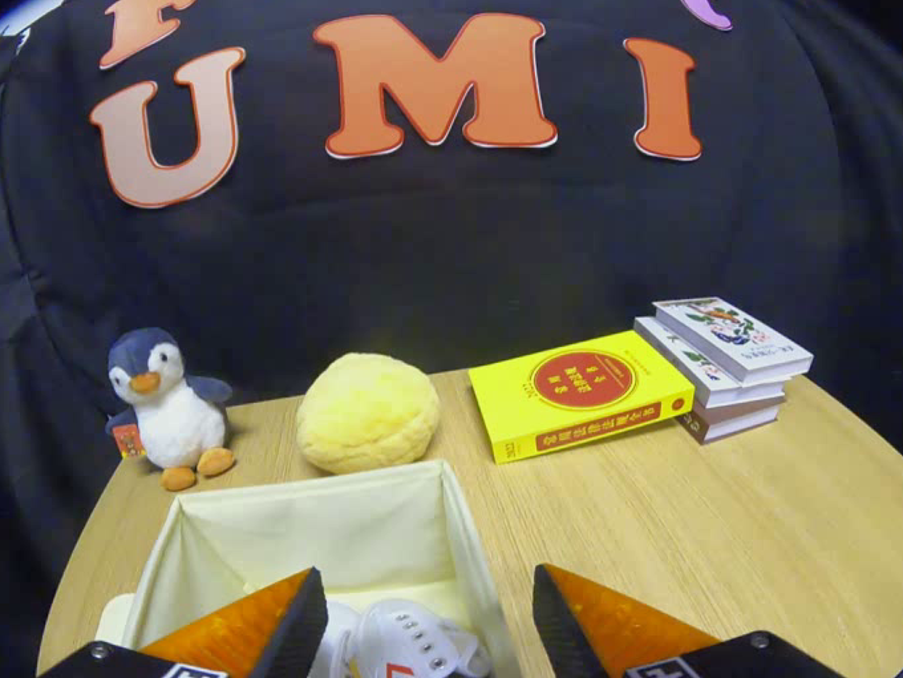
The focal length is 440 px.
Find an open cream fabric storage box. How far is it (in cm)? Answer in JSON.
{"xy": [307, 525], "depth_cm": 28.2}
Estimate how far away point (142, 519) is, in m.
0.462
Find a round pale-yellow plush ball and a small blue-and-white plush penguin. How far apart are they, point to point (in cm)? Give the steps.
Round pale-yellow plush ball: at (367, 414), depth: about 44.2 cm
Small blue-and-white plush penguin: at (165, 406), depth: about 47.8 cm
Difference in the image plane: about 26.7 cm
Depth difference = 47.8 - 44.2 = 3.6 cm
Distance = sqrt(difference in the image plane^2 + depth difference^2) = sqrt(26.7^2 + 3.6^2) = 26.9 cm
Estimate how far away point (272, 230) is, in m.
0.619
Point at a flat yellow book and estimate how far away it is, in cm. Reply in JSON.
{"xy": [578, 394], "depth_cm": 50.5}
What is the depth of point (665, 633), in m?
0.084
